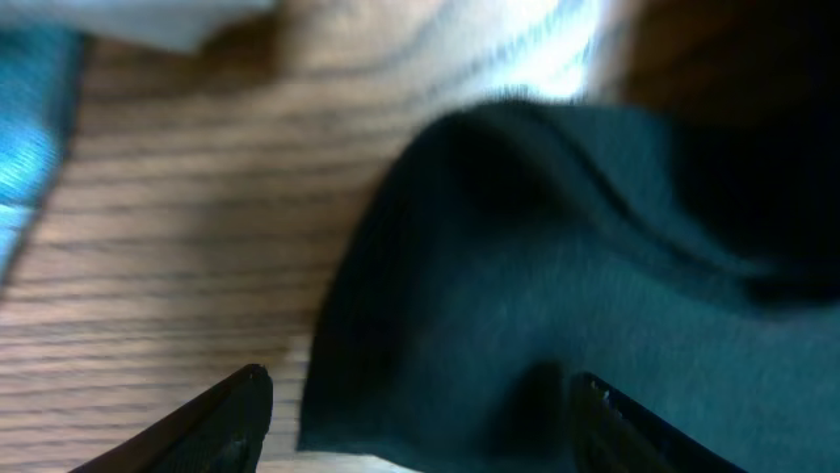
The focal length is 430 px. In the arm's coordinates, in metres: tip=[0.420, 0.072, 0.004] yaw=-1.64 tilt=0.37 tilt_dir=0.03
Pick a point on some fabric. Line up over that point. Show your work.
Fabric: pixel (40, 50)
Spot straight below the gripper: (419, 370)
Error right in the image ≈ -0.083 m
Error up in the image ≈ 0.073 m
Image right, in the arm's axes = (cos(yaw), sin(yaw)) = (cos(-1.64), sin(-1.64)) = (-0.069, -0.998)
Image up, in the arm's axes = (-sin(yaw), cos(yaw)) = (0.998, -0.069)
Move = error right × image right + error up × image up = -0.083 × (-0.069, -0.998) + 0.073 × (0.998, -0.069) = (0.079, 0.078) m
Goal = tip + move = (0.420, 0.072) + (0.079, 0.078) = (0.499, 0.150) m
Distance to move = √(0.079² + 0.078²) = 0.111 m
Lined up to begin with (within 0.02 m)? 0.111 ≥ 0.02, so no
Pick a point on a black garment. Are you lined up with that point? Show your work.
Black garment: pixel (601, 242)
Spot straight below the gripper: (419, 370)
Error right in the image ≈ 0.043 m
Error up in the image ≈ 0.033 m
Image right, in the arm's axes = (cos(yaw), sin(yaw)) = (cos(-1.64), sin(-1.64)) = (-0.069, -0.998)
Image up, in the arm's axes = (-sin(yaw), cos(yaw)) = (0.998, -0.069)
Move = error right × image right + error up × image up = 0.043 × (-0.069, -0.998) + 0.033 × (0.998, -0.069) = (0.030, -0.045) m
Goal = tip + move = (0.420, 0.072) + (0.030, -0.045) = (0.450, 0.027) m
Distance to move = √(0.030² + (-0.045)²) = 0.054 m
Lined up (within 0.02 m)? 0.054 ≥ 0.02, so no
